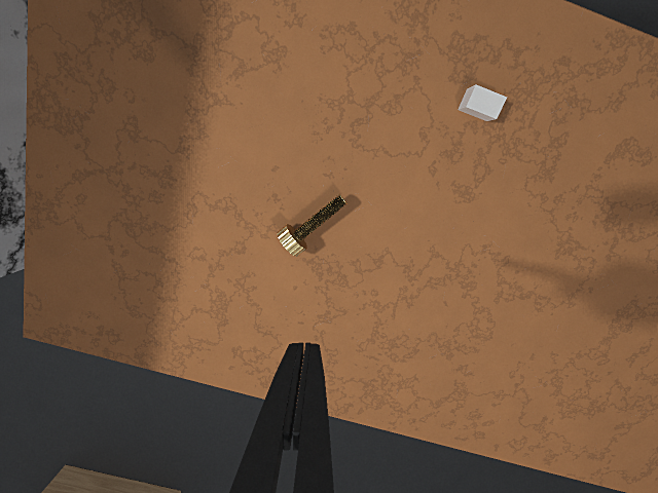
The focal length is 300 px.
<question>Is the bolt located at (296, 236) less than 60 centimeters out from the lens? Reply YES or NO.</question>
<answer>YES</answer>
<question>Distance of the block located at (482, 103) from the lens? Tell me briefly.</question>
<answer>About 31.0 centimeters.</answer>
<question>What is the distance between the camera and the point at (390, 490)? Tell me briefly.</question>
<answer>About 173.7 centimeters from the camera.</answer>
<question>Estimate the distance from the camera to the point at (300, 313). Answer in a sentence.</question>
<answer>I'd estimate 41.0 centimeters.</answer>
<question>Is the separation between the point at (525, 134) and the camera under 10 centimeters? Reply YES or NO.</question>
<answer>NO</answer>
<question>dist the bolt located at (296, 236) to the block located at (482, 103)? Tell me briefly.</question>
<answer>Roughly 24.6 centimeters.</answer>
